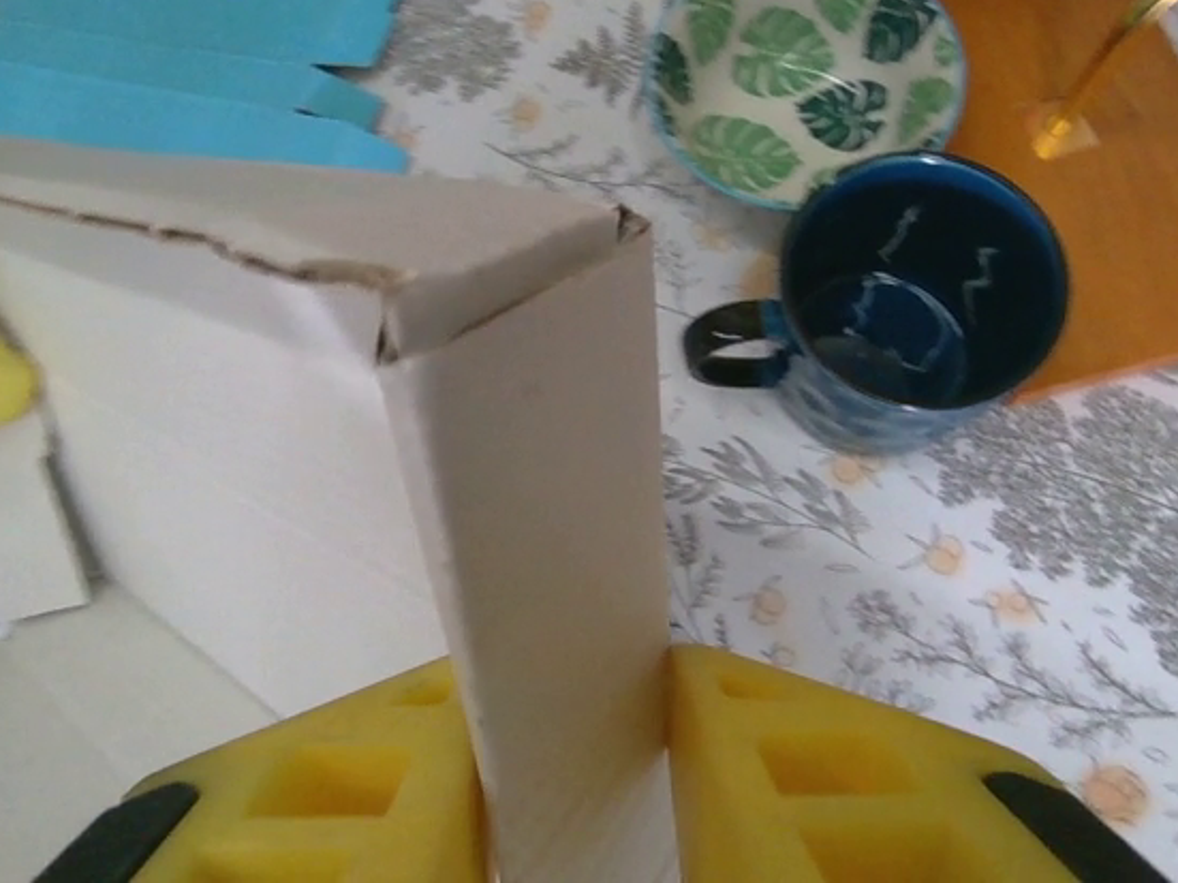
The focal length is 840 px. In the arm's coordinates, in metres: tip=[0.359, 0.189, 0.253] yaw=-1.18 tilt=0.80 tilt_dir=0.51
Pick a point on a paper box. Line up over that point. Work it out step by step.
Paper box: at (471, 454)
Going straight down, the gripper lands at: (585, 687)
Gap right in the picture ≈ -0.003 m
Gap up in the picture ≈ 0.015 m
Picture right, in the arm's axes = (cos(yaw), sin(yaw)) = (cos(-1.18), sin(-1.18)) = (0.381, -0.925)
Picture up, in the arm's axes = (-sin(yaw), cos(yaw)) = (0.925, 0.381)
Move = gap right * picture right + gap up * picture up = -0.003 * (0.381, -0.925) + 0.015 * (0.925, 0.381) = (0.013, 0.008) m
New position = tip + move = (0.359, 0.189) + (0.013, 0.008) = (0.372, 0.197) m
Distance to move = sqrt(0.013^2 + 0.008^2) = 0.015 m
Lined up before moving (within 0.02 m)? 0.015 < 0.02, so yes
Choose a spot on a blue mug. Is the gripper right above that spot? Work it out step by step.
Blue mug: at (918, 306)
Going straight down, the gripper lands at: (585, 687)
Gap right in the picture ≈ 0.112 m
Gap up in the picture ≈ 0.138 m
Picture right, in the arm's axes = (cos(yaw), sin(yaw)) = (cos(-1.18), sin(-1.18)) = (0.381, -0.925)
Picture up, in the arm's axes = (-sin(yaw), cos(yaw)) = (0.925, 0.381)
Move = gap right * picture right + gap up * picture up = 0.112 * (0.381, -0.925) + 0.138 * (0.925, 0.381) = (0.170, -0.051) m
New position = tip + move = (0.359, 0.189) + (0.170, -0.051) = (0.529, 0.138) m
Distance to move = sqrt(0.170^2 + (-0.051)^2) = 0.177 m
Lined up (within 0.02 m)? 0.177 >= 0.02, so no
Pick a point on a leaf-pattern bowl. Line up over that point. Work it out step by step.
Leaf-pattern bowl: at (804, 60)
Going straight down, the gripper lands at: (585, 687)
Gap right in the picture ≈ 0.080 m
Gap up in the picture ≈ 0.258 m
Picture right, in the arm's axes = (cos(yaw), sin(yaw)) = (cos(-1.18), sin(-1.18)) = (0.381, -0.925)
Picture up, in the arm's axes = (-sin(yaw), cos(yaw)) = (0.925, 0.381)
Move = gap right * picture right + gap up * picture up = 0.080 * (0.381, -0.925) + 0.258 * (0.925, 0.381) = (0.269, 0.024) m
New position = tip + move = (0.359, 0.189) + (0.269, 0.024) = (0.628, 0.213) m
Distance to move = sqrt(0.269^2 + 0.024^2) = 0.270 m
Lined up before moving (within 0.02 m)? 0.270 >= 0.02, so no
